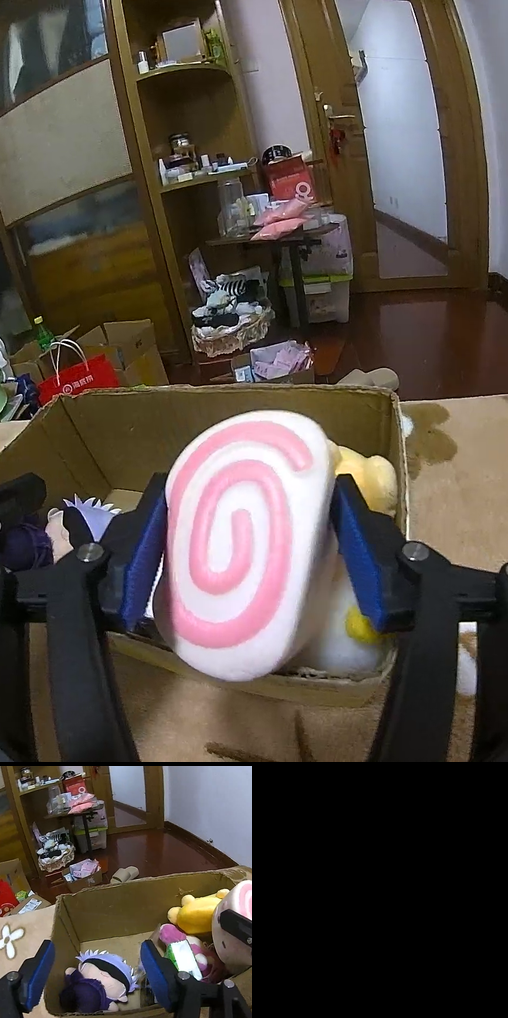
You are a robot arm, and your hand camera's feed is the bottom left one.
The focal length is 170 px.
**what depth is the point at <134, 938> at
Tell me briefly.**
The z-distance from the camera to the point at <134, 938> is 270 millimeters.

**What depth does the camera see the yellow plush near <199, 910> at? Tell me briefly.**
The z-distance from the camera to the yellow plush near <199, 910> is 192 millimeters.

**what depth is the pink plush near <171, 933> at
Tell me briefly.**
The camera is separated from the pink plush near <171, 933> by 226 millimeters.

**How far into the scene is the cardboard box near <113, 902>, counting from the camera? Tell me briefly.**
The estimated depth of the cardboard box near <113, 902> from the camera is 220 millimeters.

**Looking at this photo, what's the depth of the swirl plush near <233, 944>? Tell me briefly.**
The range from the camera to the swirl plush near <233, 944> is 124 millimeters.

**Distance of the point at <0, 886> from the lens? Tell me briefly.**
Looking through the camera, the point at <0, 886> is about 674 millimeters away.

